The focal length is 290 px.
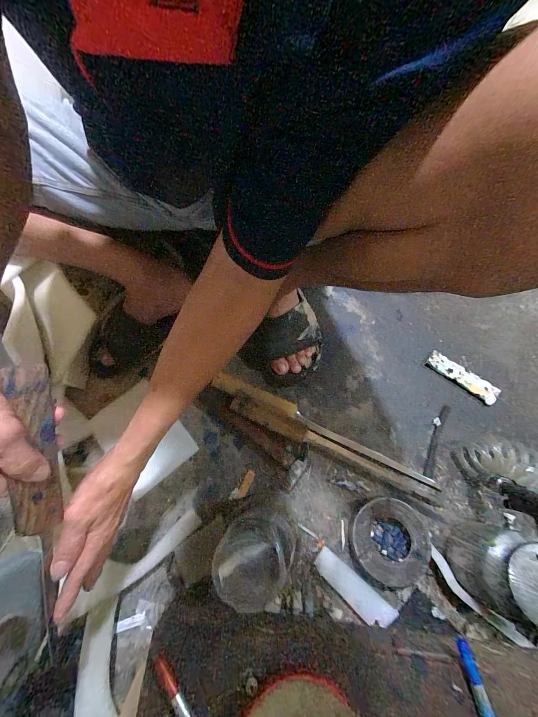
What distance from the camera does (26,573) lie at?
0.267 meters

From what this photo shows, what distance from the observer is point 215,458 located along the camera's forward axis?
495 mm

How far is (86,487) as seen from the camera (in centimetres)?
29.6

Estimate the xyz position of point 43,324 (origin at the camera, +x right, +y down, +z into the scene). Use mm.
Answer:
(-386, -58, 495)

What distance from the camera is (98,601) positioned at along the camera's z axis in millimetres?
403

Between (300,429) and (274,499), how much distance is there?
11.9 cm

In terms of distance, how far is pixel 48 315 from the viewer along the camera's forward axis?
483 mm

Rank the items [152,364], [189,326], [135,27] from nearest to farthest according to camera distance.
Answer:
[135,27] < [189,326] < [152,364]

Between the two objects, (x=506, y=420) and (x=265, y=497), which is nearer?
(x=265, y=497)

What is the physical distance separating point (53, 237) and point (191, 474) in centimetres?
42.7

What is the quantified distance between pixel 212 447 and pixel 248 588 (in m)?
0.210

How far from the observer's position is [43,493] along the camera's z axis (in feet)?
0.888

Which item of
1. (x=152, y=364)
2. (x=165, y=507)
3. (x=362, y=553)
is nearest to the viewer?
(x=362, y=553)

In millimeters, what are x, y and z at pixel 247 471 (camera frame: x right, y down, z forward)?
(-36, 191, 485)

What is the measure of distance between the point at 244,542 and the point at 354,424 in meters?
0.264

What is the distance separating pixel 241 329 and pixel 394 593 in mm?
445

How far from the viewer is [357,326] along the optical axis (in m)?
0.591

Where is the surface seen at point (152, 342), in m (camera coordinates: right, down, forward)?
(-0.216, -0.030, 0.535)

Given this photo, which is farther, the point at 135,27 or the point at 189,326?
the point at 189,326

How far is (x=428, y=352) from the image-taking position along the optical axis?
0.558 metres

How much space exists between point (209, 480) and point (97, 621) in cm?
22.3

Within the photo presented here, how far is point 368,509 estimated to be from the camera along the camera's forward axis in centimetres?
44.1

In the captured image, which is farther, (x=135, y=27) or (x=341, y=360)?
(x=341, y=360)
